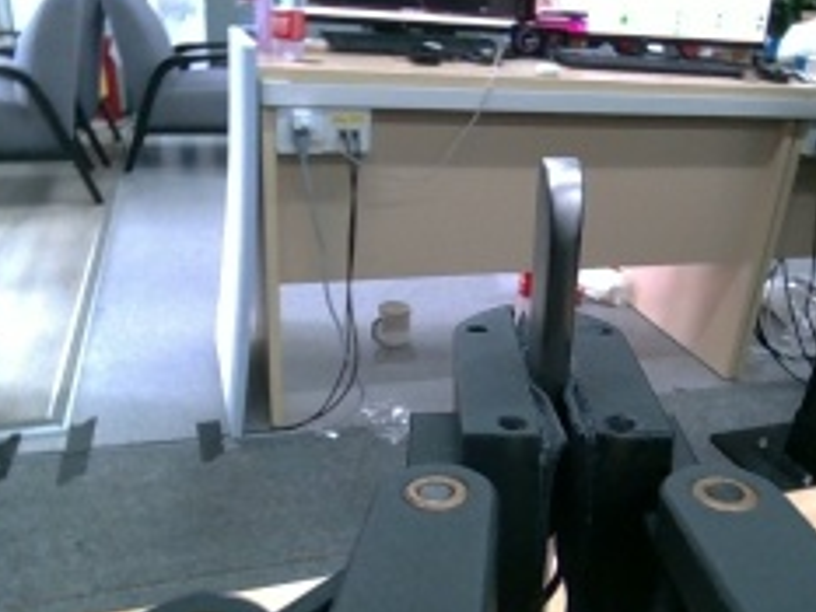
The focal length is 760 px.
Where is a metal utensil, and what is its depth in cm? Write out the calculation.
Position in the image: (555, 253)
Edges: (549, 396), (563, 159)
Span in the image = √((563 - 549)² + (396 - 159)²) = 237 px
Real span ≈ 2.8 cm
Depth = focal length · real span / span in the image = 760 · 2.8 / 237 = 9.0 cm
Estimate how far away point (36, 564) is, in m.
1.22
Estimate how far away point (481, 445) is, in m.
0.08
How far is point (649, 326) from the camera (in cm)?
225.2
